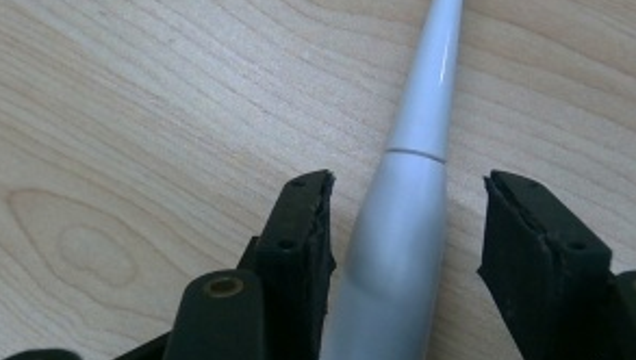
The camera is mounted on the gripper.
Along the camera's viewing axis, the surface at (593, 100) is 0.125 metres out.
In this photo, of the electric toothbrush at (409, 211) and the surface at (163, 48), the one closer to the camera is the electric toothbrush at (409, 211).
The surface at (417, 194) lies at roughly 0.092 metres from the camera.
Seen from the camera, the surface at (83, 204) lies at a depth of 0.141 metres.
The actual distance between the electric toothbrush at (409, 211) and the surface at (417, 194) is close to 0.004 metres.
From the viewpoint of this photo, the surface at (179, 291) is 0.134 metres away.
